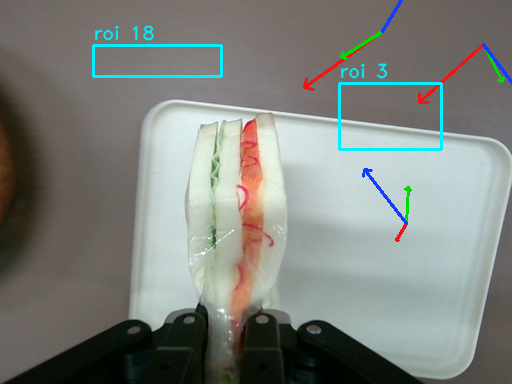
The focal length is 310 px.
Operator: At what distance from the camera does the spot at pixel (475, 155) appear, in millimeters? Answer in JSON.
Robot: {"answer_mm": 322}
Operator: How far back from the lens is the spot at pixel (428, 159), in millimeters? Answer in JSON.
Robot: {"answer_mm": 323}
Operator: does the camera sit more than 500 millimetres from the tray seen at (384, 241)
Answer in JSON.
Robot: {"answer": false}
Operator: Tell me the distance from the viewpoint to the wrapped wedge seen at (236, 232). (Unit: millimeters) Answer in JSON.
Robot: {"answer_mm": 131}
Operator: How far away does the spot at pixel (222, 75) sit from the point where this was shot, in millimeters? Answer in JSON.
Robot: {"answer_mm": 320}
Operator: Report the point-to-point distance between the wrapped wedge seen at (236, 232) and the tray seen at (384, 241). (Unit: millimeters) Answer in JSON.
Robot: {"answer_mm": 251}
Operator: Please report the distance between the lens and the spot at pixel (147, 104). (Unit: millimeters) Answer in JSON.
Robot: {"answer_mm": 324}
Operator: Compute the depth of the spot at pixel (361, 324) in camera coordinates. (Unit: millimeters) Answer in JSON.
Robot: {"answer_mm": 344}
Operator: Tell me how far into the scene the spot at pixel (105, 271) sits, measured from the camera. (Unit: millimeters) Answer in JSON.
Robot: {"answer_mm": 345}
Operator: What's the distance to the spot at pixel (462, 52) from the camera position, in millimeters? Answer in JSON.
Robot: {"answer_mm": 312}
